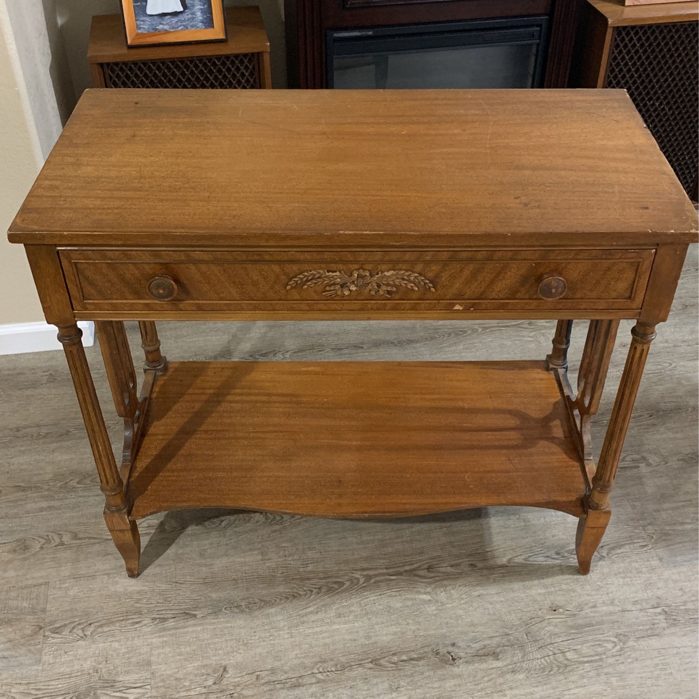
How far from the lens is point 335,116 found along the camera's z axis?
1.51m

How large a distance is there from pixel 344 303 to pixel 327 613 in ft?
2.44

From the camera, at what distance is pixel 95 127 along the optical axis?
1.47 metres

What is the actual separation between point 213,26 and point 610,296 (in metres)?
1.47

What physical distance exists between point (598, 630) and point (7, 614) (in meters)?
1.25

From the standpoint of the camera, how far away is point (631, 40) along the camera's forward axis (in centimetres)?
246

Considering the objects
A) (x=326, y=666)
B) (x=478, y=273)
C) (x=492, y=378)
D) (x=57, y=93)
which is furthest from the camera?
(x=57, y=93)

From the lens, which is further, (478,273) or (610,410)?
(610,410)

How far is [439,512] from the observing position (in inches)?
71.5

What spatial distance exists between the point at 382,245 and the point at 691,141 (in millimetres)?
1935

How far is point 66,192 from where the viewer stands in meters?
1.30

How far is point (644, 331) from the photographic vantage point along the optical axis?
4.43 ft

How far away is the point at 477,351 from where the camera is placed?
92.3 inches

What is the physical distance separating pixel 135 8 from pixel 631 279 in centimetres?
160

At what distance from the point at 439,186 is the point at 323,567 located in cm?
92

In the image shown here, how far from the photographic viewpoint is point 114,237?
1222mm

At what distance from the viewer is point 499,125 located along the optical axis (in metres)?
1.48

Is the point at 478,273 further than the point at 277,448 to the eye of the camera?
No

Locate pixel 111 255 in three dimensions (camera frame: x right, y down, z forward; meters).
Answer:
(-0.37, -0.15, 1.25)

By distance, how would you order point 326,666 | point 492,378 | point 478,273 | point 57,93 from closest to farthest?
point 478,273 < point 326,666 < point 492,378 < point 57,93

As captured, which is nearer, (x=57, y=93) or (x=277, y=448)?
(x=277, y=448)

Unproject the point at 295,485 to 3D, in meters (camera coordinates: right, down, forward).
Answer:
(-0.12, 0.29, 1.72)

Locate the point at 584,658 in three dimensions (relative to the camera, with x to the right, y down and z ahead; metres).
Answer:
(0.48, 0.63, 1.63)
